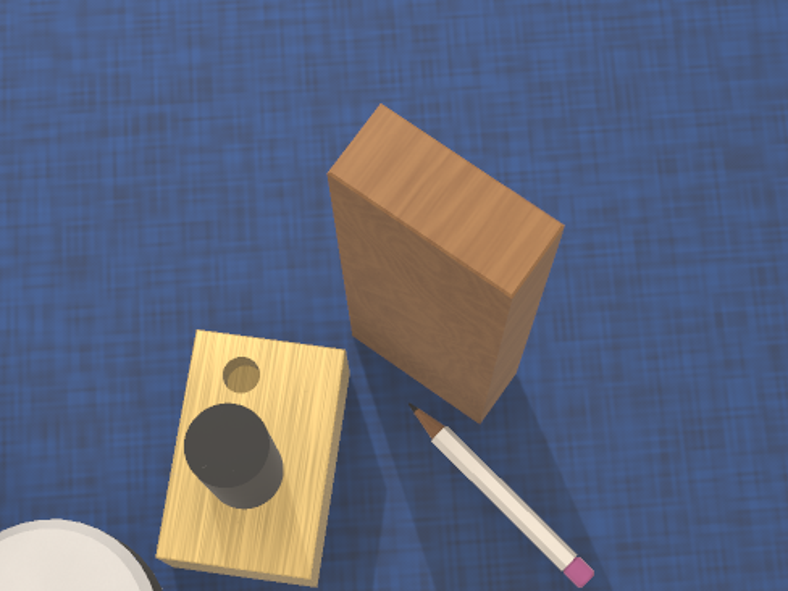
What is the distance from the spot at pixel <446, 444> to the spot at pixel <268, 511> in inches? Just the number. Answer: 3.2
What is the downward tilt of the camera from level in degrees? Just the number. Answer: 75
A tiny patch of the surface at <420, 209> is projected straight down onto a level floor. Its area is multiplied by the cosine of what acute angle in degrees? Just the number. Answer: 0
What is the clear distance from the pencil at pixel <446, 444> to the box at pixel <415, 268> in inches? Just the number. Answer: 0.3
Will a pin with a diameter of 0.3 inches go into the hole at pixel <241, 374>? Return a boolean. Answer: true
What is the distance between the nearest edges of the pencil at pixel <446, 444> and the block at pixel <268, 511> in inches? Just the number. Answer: 1.0
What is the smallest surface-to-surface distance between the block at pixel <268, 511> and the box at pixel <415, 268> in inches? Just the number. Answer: 0.5
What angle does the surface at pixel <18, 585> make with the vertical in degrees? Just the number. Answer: 90
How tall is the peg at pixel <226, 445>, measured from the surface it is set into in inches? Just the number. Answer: 2.3
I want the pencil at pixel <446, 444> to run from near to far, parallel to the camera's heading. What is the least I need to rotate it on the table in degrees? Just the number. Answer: 42
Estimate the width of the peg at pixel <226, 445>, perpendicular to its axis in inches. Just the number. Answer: 1.2
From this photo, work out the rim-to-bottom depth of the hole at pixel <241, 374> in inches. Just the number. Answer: 0.6
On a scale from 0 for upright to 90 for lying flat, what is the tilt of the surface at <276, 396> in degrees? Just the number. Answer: 90
